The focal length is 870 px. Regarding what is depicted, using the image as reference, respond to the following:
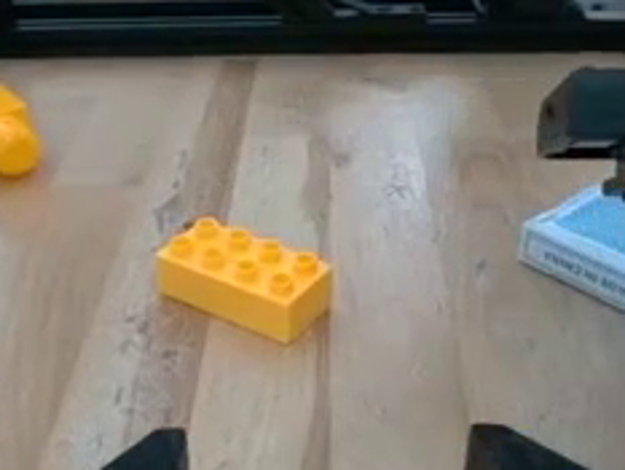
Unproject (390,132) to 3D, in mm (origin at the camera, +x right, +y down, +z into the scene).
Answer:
(41, -54, 480)

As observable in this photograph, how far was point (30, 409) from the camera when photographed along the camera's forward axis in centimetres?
29.2

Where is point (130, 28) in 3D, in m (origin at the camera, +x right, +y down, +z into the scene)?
(-0.121, -0.135, 0.578)

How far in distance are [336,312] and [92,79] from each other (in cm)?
29.0

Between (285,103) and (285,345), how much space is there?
22.6cm

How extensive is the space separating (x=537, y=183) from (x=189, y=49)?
0.856 ft

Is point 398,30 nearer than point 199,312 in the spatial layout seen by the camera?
No

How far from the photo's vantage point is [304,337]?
1.079 ft

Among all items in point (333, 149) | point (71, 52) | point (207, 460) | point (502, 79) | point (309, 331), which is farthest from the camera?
point (71, 52)

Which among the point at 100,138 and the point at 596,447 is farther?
the point at 100,138

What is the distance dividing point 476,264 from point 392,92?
0.183 metres

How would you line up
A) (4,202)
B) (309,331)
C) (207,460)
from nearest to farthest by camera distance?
(207,460), (309,331), (4,202)

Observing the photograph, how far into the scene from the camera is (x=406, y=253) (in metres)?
0.377

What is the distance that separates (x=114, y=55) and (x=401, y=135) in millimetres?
218

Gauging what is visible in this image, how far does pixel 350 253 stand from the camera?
37.7cm

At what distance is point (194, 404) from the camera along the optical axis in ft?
0.970

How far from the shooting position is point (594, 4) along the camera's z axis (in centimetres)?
58.5

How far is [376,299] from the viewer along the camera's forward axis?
0.350 m

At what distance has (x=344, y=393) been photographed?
0.301 meters

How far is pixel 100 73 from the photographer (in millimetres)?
562

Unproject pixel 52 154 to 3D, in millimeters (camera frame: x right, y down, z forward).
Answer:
(-139, -43, 460)

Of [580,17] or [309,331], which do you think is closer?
[309,331]

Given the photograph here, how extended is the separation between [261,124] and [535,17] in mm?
204
